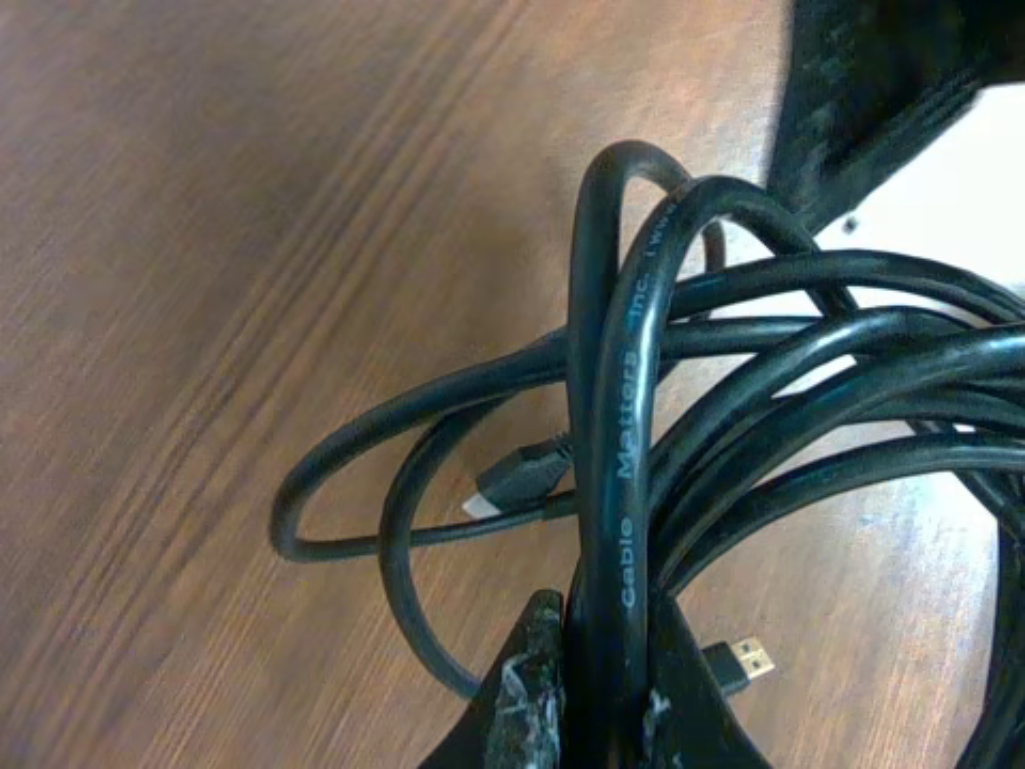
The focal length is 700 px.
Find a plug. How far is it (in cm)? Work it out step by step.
Location: (517, 481)
Edges: (509, 453), (527, 506)
Apparent size = √((527 − 509)² + (506 − 453)²) = 56 px
Actual size ≈ 2.1 cm
Depth = focal length × actual size / apparent size = 700 × 2.1 / 56 = 26.2 cm
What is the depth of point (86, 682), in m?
0.23
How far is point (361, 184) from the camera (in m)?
0.29
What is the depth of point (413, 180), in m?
0.29
